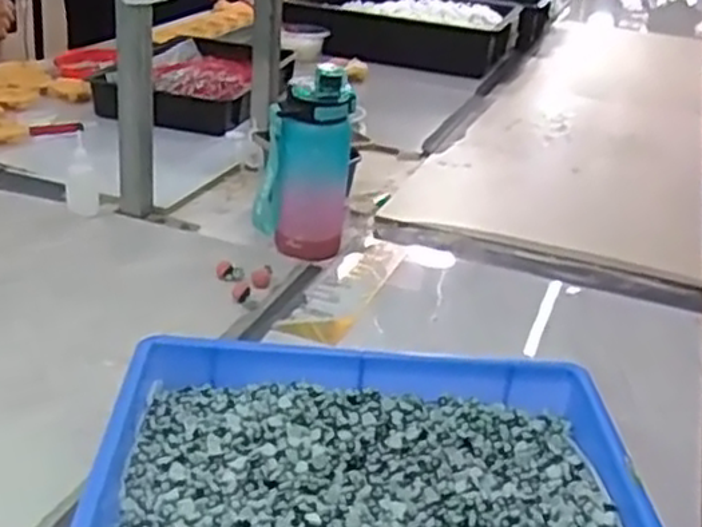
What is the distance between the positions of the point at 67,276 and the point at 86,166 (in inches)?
7.42

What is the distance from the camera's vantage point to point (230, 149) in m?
1.298

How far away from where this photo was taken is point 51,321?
0.830m

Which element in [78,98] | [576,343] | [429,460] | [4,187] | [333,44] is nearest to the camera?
[429,460]

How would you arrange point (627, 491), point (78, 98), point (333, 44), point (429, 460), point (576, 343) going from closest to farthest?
point (627, 491)
point (429, 460)
point (576, 343)
point (78, 98)
point (333, 44)

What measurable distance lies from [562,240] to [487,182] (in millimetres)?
226

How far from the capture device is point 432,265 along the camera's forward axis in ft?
3.343

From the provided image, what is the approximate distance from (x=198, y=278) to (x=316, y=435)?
1.010 ft

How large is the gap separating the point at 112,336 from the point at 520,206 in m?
0.702

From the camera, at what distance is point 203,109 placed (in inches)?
52.90

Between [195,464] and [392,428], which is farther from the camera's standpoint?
[392,428]

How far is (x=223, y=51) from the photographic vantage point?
178.9 cm

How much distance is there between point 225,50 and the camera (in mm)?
1795

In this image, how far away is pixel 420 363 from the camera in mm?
731

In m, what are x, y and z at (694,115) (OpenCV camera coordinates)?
(0.651, -0.280, 1.697)

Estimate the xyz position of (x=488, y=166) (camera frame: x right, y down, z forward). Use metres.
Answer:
(0.221, -0.156, 1.420)

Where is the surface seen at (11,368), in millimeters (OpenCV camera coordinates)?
(-305, 94, 770)

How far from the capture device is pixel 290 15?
1880mm

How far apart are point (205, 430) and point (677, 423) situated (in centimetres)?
41.6

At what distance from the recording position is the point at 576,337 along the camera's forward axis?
91.4 cm

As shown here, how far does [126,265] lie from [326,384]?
32.5 cm

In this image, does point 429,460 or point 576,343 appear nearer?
point 429,460

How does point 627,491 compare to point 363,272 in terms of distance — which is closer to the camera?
point 627,491
